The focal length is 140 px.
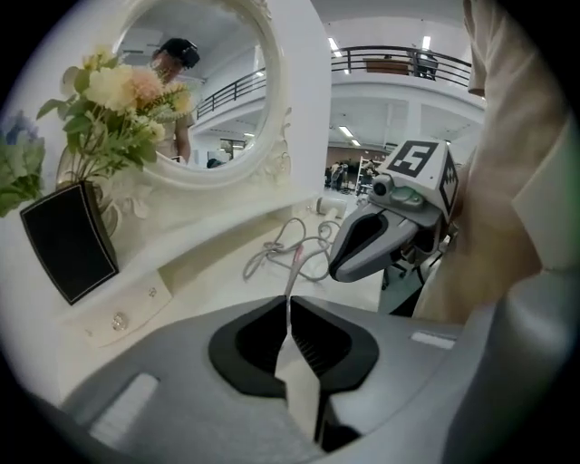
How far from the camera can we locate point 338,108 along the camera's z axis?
312.7 centimetres

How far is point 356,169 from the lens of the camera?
168.08 inches

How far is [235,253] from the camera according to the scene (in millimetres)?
309

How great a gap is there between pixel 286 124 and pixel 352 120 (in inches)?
188.20

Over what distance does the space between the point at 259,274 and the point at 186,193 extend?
0.771ft

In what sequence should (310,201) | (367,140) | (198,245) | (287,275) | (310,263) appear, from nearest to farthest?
(198,245) < (287,275) < (310,263) < (310,201) < (367,140)

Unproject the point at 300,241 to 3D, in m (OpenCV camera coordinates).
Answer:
(0.029, 0.031, 0.348)

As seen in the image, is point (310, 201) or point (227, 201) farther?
point (310, 201)

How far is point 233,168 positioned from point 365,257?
1.185ft

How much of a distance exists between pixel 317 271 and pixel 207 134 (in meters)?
5.670

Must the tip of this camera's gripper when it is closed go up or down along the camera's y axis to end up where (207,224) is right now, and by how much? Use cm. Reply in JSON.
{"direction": "up", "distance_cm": 6.4}

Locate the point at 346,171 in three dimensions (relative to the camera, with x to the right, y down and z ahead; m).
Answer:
(1.969, -1.992, 4.288)

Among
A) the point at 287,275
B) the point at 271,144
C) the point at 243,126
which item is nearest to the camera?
the point at 287,275

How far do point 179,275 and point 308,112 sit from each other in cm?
85.0

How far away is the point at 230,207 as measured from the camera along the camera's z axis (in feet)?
1.155

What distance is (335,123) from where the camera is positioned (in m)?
3.835

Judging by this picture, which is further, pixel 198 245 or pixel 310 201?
pixel 310 201

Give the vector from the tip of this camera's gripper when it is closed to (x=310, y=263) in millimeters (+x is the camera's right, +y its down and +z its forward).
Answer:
(40, 23, 191)

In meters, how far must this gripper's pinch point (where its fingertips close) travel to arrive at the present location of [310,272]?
0.174

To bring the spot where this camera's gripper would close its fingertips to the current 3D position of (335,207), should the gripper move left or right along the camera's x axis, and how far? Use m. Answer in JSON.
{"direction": "right", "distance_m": 0.179}

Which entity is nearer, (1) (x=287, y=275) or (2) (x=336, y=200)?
(1) (x=287, y=275)

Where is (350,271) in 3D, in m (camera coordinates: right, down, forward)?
(0.063, 0.044, 0.132)

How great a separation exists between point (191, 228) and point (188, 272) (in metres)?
0.094

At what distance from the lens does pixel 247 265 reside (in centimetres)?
26.8

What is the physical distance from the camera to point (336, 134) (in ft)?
13.743

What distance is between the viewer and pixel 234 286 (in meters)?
0.225

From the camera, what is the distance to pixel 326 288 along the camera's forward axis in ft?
0.794
